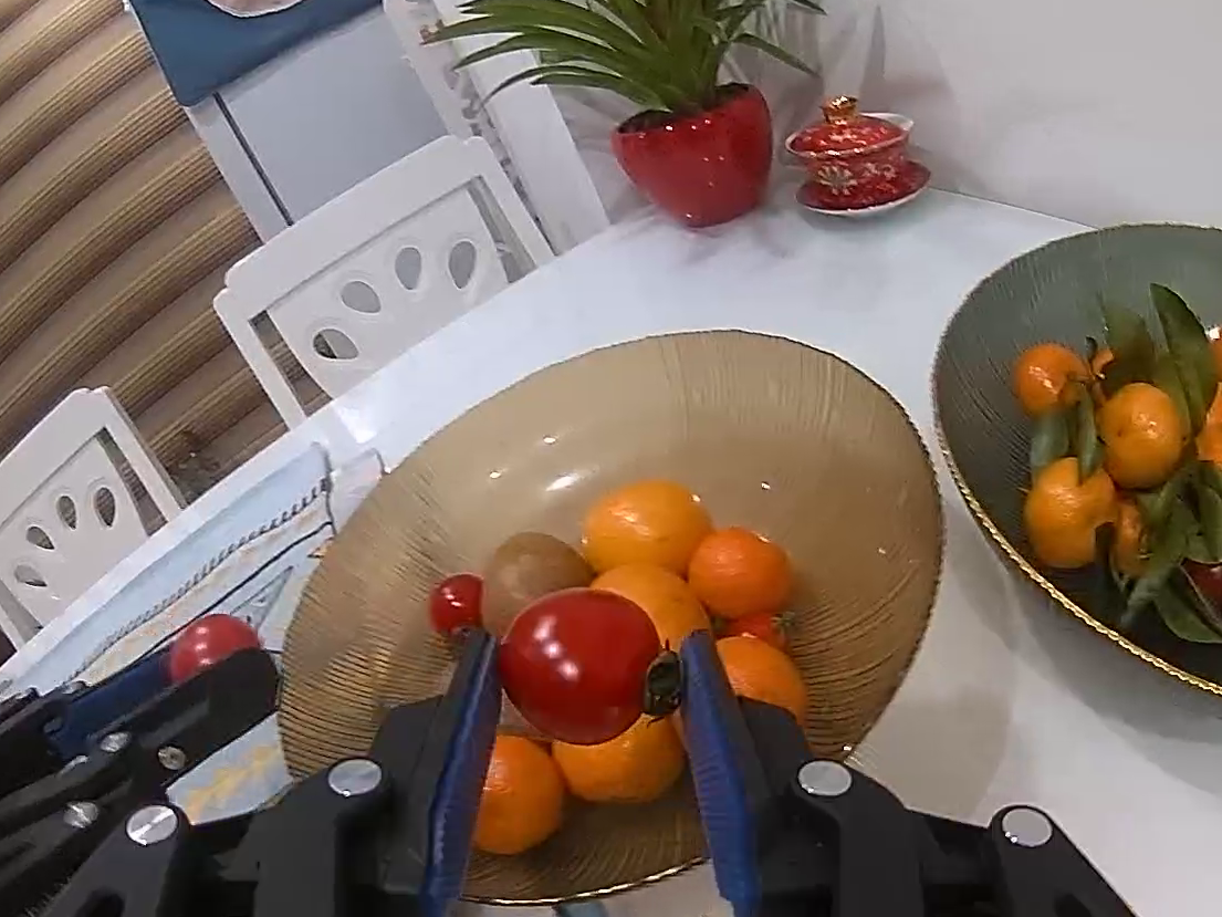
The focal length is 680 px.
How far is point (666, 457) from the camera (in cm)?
33.9
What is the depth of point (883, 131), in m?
0.451
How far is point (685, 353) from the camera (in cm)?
32.8
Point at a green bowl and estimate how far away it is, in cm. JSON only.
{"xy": [1048, 292], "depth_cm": 25.8}
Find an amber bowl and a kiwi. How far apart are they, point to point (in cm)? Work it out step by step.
Amber bowl: pixel (791, 447), depth ≈ 29.1 cm
Kiwi: pixel (532, 562), depth ≈ 27.8 cm
Offset in the image plane ≈ 12.2 cm
Depth offset = 29.1 − 27.8 = 1.3 cm
Straight-line distance = √(offset in the image plane² + depth offset²) = √(12.2² + 1.3²) = 12.3 cm
